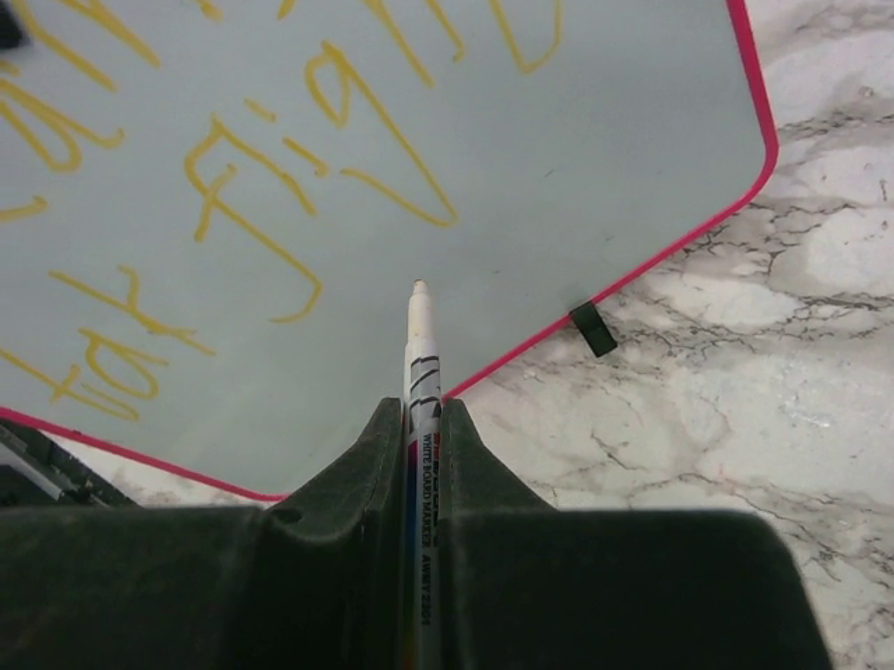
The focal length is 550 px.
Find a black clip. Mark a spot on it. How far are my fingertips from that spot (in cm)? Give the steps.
Where the fingertips would meet: at (428, 410), depth ≈ 14.9 cm
Black clip: at (584, 317), depth ≈ 28.1 cm
Forward = object depth - fingertip depth = 28.1 - 14.9 = 13.2 cm
Right of the fingertips ≈ 7.4 cm
Down from the fingertips ≈ -3.0 cm
Straight-line distance = sqrt(forward^2 + right^2 + down^2) = sqrt(13.2^2 + 7.4^2 + (-3.0)^2) = 15.4 cm
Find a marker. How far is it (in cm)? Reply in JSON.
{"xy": [421, 461], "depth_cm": 9.9}
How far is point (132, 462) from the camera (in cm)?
44.6
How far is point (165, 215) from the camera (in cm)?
20.6
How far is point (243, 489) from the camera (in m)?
0.34
